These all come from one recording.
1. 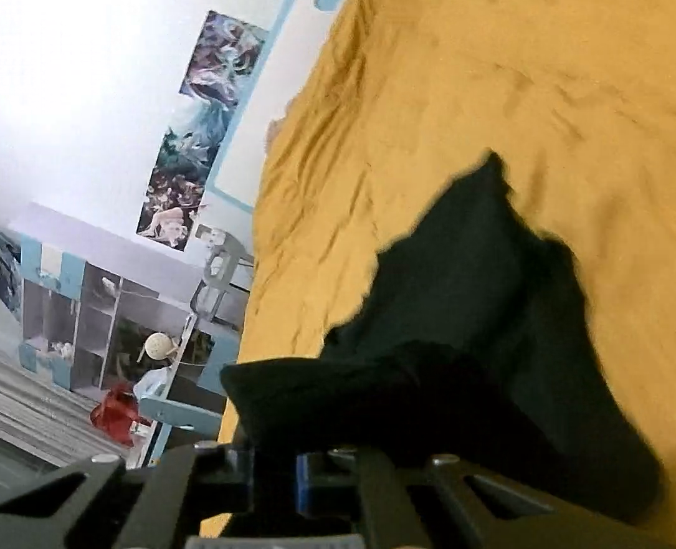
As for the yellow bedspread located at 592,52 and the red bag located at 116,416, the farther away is the red bag.
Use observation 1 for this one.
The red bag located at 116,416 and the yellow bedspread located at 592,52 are 3.03 metres apart.
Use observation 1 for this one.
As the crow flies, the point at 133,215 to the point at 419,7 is 1.80 metres.
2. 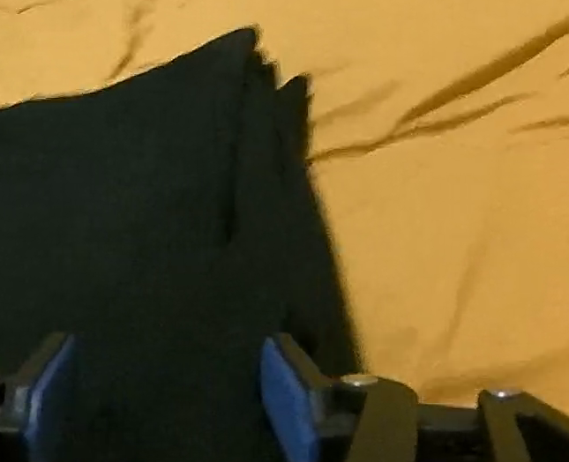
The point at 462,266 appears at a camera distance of 0.22 metres.
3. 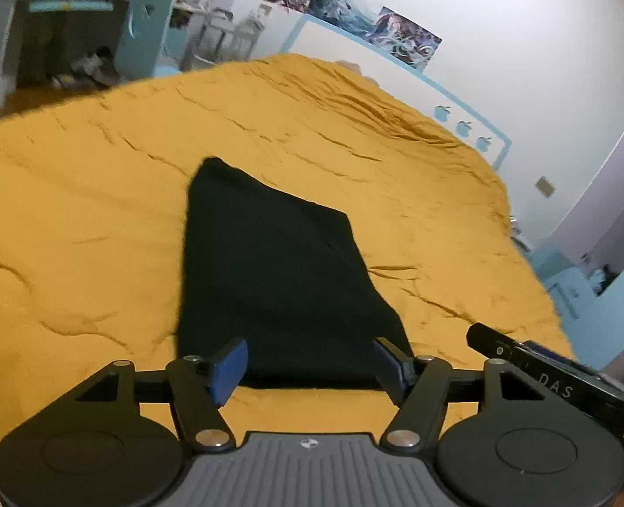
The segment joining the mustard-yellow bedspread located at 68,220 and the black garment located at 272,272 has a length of 0.26 metres.
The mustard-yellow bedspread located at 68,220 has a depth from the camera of 0.30 metres.
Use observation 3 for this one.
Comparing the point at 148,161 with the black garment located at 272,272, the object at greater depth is the point at 148,161.
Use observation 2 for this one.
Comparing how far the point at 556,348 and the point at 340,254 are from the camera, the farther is the point at 340,254.
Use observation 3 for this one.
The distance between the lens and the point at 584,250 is 1.65 metres.
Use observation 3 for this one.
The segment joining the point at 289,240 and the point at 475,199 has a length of 1.37 metres.
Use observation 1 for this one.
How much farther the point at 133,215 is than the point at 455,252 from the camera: 1.83 metres.
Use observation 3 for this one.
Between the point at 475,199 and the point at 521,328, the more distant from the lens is the point at 475,199.
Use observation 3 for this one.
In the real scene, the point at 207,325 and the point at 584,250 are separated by 2.40 metres, point to point.
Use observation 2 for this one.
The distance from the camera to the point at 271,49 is 0.41 metres.
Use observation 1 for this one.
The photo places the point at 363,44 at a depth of 1.44 metres.
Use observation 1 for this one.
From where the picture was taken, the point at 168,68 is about 1.85 metres away.
